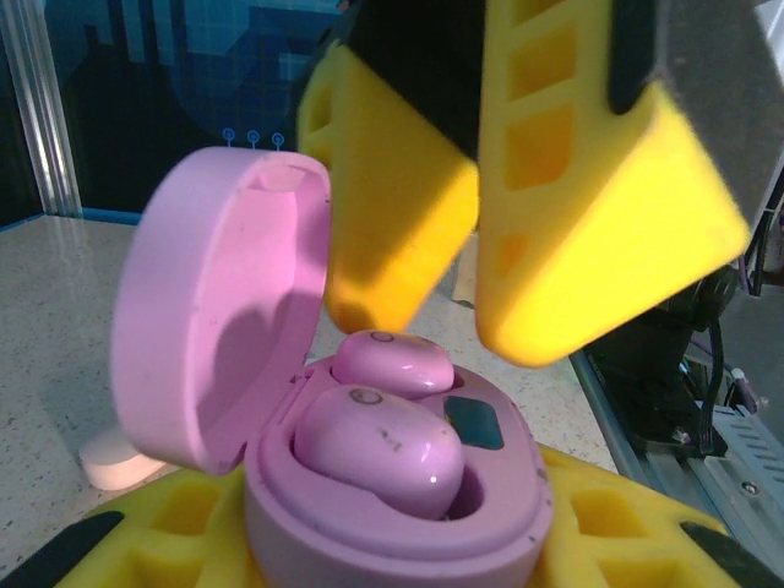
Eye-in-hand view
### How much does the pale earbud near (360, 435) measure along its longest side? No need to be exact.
20mm

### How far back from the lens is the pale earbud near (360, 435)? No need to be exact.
53mm

